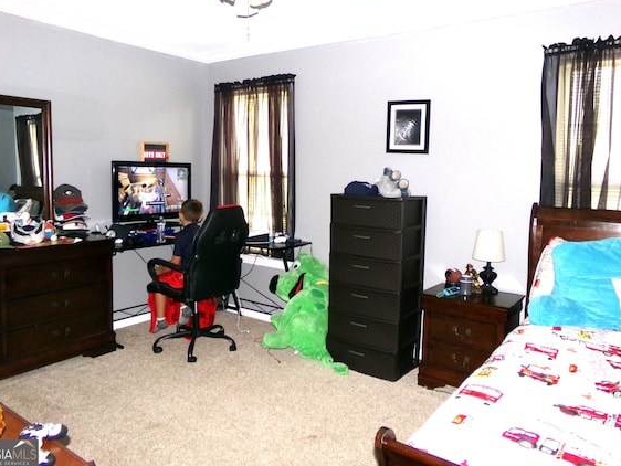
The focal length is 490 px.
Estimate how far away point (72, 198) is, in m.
3.86
